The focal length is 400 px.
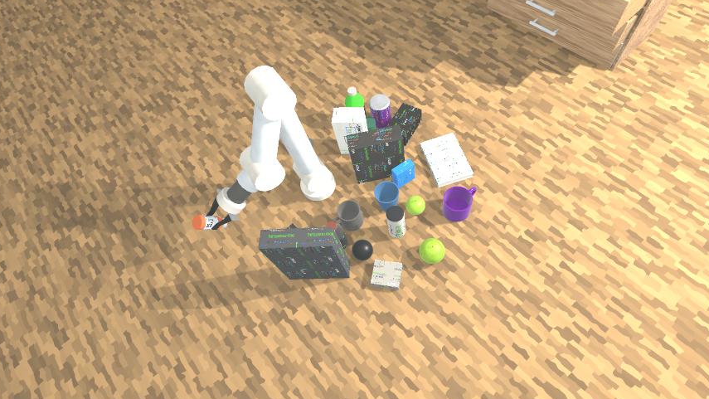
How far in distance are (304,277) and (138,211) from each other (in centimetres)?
70.9

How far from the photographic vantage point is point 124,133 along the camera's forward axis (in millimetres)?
1663

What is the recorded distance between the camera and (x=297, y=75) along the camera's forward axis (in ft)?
5.490

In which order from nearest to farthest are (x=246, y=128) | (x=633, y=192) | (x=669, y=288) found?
(x=669, y=288) < (x=633, y=192) < (x=246, y=128)

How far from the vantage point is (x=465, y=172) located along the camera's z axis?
4.321ft

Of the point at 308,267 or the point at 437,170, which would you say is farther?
the point at 437,170

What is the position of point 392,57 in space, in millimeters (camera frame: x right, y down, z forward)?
(157, -584, 1640)

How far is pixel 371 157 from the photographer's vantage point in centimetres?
125.3

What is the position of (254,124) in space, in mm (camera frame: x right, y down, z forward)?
(-255, -189, 1011)

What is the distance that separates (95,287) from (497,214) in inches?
53.29

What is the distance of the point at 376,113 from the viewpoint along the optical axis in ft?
4.599

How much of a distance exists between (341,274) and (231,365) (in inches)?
16.23

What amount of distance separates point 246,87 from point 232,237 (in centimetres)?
57.9

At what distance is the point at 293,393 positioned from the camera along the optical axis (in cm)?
110.1

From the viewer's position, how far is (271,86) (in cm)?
92.7

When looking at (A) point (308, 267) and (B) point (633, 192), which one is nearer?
(A) point (308, 267)

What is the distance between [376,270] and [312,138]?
58.7cm

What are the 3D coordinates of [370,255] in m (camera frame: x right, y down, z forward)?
(0.048, 0.173, 1.214)

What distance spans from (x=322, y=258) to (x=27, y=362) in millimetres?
1023

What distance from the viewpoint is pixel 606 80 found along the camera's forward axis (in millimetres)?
1432

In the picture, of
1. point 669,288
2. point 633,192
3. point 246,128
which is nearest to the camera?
point 669,288

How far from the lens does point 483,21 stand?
1660 mm
